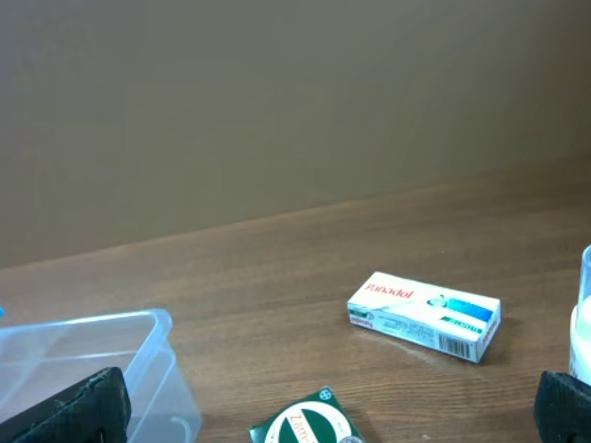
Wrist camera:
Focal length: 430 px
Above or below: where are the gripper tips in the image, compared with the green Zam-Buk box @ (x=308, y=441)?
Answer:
above
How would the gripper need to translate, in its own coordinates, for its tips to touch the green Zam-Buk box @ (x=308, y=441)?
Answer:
2.2 centimeters left, 15.3 centimeters down, 11.2 centimeters forward
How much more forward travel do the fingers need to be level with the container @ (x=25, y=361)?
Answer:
~19.7 centimeters
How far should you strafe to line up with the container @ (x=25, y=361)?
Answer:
26.2 centimeters left
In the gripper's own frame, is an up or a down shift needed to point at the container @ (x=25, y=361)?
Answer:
down
